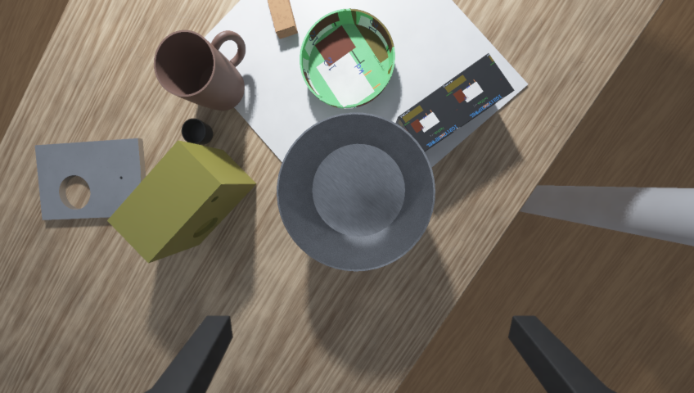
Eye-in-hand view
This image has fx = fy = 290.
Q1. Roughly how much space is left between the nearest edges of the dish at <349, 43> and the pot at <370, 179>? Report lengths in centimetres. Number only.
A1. 3

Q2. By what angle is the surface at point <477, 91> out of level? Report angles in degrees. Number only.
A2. 0

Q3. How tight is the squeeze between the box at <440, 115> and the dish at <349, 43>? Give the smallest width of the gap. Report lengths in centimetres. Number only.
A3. 4

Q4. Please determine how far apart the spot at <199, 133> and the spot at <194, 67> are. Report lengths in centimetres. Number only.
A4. 8

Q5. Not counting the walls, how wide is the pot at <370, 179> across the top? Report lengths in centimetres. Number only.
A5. 16

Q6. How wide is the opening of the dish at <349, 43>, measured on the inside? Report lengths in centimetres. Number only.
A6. 11

